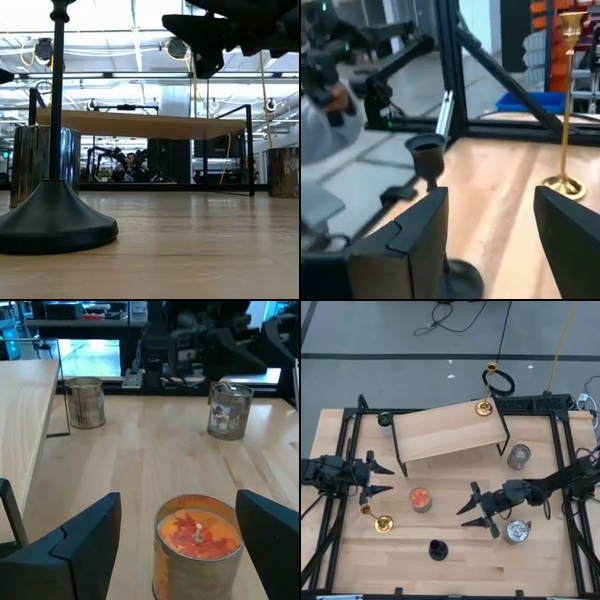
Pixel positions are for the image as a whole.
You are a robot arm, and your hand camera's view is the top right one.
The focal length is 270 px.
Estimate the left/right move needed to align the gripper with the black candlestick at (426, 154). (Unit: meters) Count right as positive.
-0.038
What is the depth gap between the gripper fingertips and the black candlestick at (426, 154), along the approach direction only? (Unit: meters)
0.089
